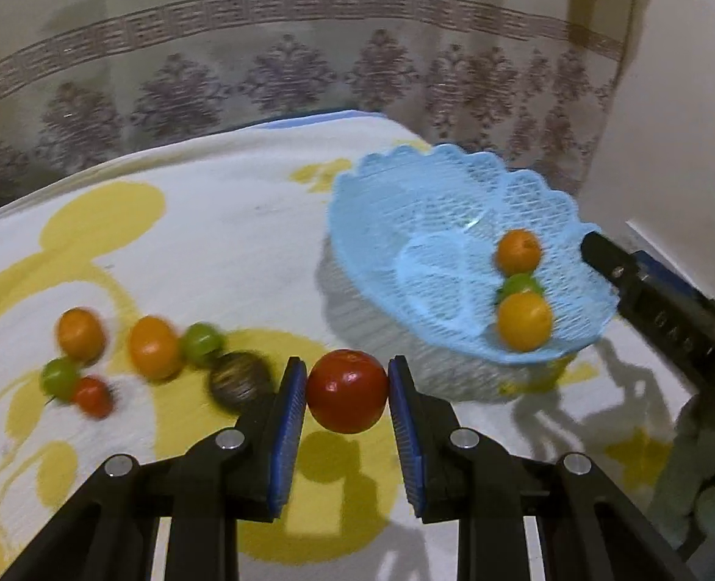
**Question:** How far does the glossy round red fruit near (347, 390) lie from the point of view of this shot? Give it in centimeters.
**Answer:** 11.2

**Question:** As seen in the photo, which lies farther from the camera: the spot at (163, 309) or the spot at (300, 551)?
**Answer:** spot at (163, 309)

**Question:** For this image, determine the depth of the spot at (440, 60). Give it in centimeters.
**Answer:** 44.8

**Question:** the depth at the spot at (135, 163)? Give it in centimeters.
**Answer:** 36.3

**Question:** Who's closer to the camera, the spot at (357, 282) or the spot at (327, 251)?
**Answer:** spot at (357, 282)

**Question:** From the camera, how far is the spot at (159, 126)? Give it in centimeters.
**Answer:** 42.3

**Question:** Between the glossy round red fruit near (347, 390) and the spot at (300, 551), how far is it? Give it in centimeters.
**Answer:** 11.6

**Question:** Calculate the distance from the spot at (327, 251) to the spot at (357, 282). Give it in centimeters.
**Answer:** 10.1

